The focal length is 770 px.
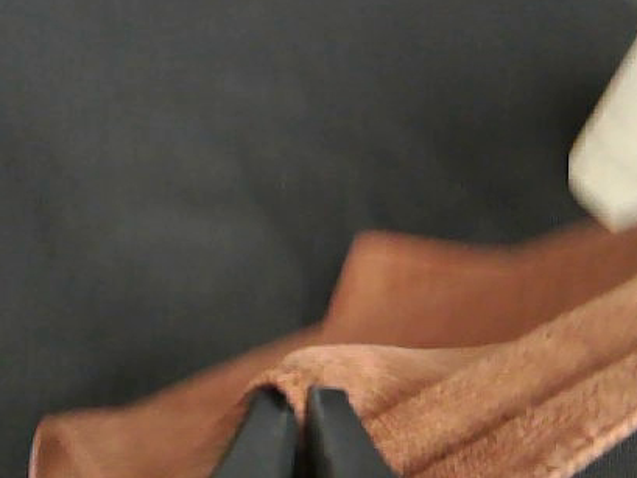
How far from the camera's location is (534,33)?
753 mm

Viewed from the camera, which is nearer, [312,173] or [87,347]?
[87,347]

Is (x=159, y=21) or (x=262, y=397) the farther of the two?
(x=159, y=21)

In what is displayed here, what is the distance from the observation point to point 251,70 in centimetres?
65.9

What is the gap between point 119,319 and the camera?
1.659 feet

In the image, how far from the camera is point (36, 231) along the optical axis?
0.532 meters

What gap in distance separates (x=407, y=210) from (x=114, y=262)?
0.226 m

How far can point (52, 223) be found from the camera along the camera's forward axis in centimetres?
53.8

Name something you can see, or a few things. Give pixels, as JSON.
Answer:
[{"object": "towel", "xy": [533, 372]}]

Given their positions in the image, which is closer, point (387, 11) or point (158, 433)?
point (158, 433)

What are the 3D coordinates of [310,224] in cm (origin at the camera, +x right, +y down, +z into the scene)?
(-0.6, -1.1, 57.7)

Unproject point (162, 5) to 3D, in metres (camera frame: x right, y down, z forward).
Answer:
(-0.139, -0.208, 0.685)

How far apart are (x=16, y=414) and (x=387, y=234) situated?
283mm

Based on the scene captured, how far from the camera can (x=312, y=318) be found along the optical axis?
0.532 metres

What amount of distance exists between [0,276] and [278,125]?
0.245 m

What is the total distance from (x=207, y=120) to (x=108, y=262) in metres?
0.154

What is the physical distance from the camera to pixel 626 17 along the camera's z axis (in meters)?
0.791

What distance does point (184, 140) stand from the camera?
0.601m
